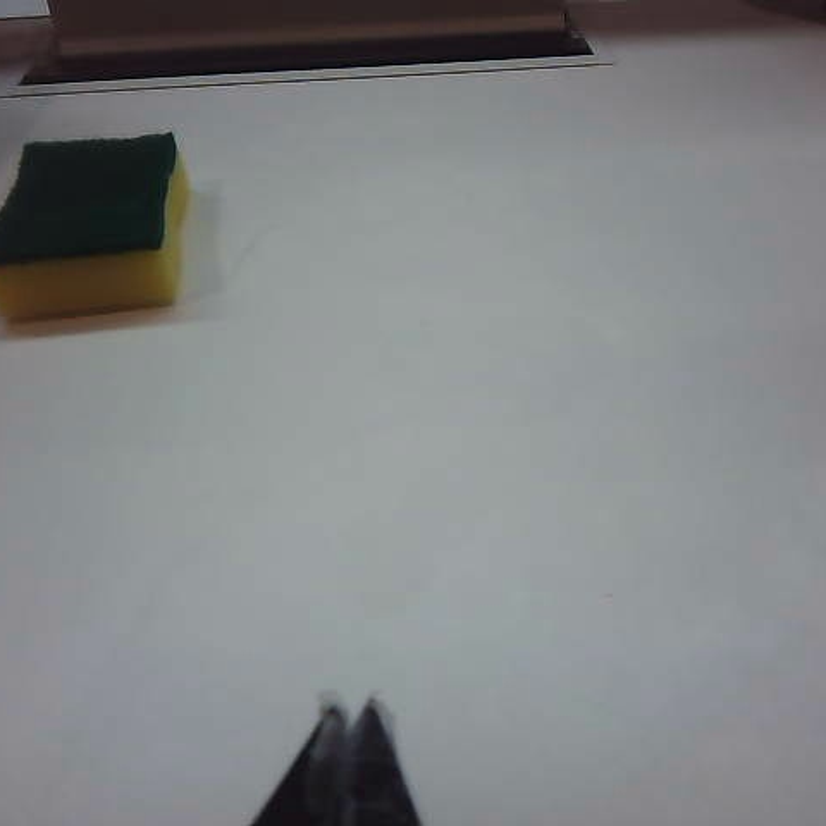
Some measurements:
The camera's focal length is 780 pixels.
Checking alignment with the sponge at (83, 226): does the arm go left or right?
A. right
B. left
B.
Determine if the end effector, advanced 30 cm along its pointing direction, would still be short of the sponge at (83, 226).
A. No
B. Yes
A.
